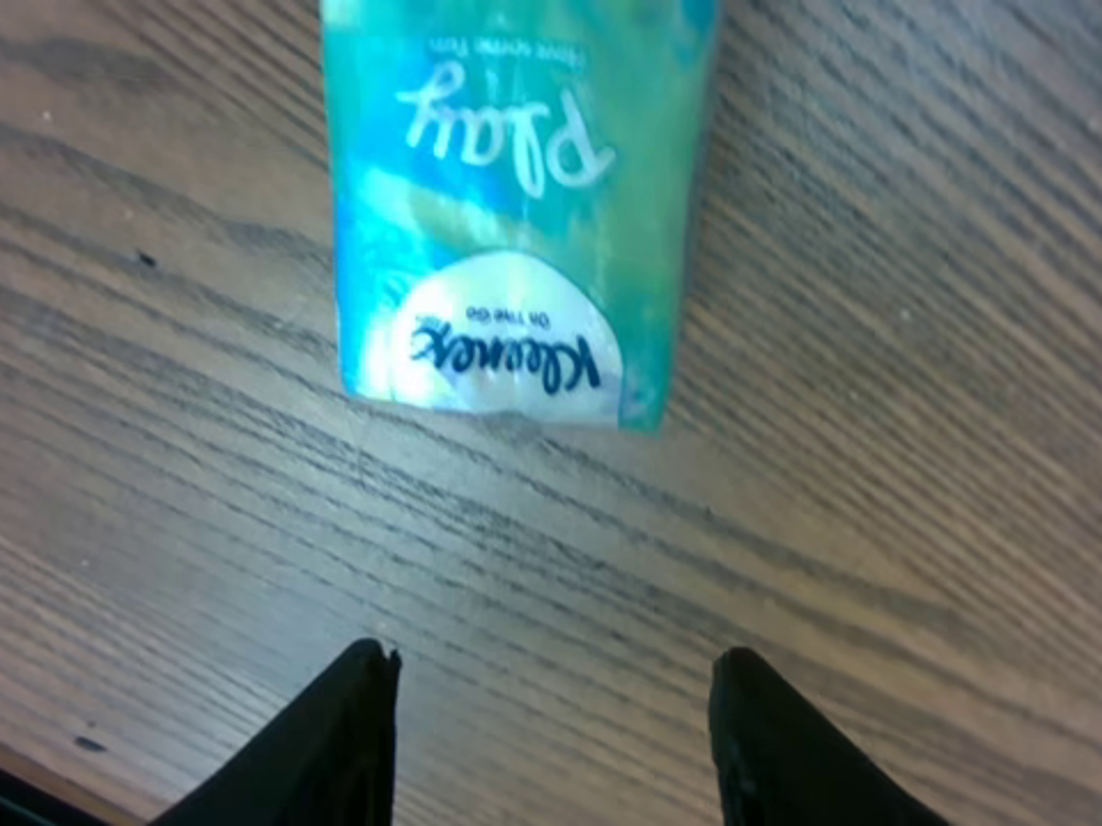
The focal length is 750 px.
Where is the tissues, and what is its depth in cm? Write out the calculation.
Position in the image: (513, 207)
Opposite edges: (336, 215), (687, 215)
Size in pixels = 687 - 336 = 351 px
True size ≈ 4.9 cm
Depth = focal length × true size / size in pixels = 750 × 4.9 / 351 = 10.5 cm
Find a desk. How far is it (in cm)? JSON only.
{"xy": [997, 460], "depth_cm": 13.4}
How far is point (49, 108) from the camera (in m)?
0.131
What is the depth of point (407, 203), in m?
0.100
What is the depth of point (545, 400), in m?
0.112
